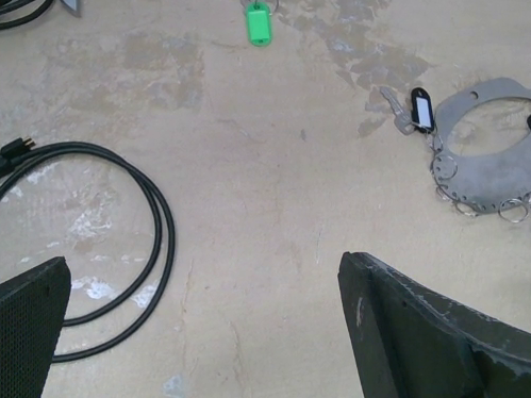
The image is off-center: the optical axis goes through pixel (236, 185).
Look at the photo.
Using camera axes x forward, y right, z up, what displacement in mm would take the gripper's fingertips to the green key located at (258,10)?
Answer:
295, 29, 194
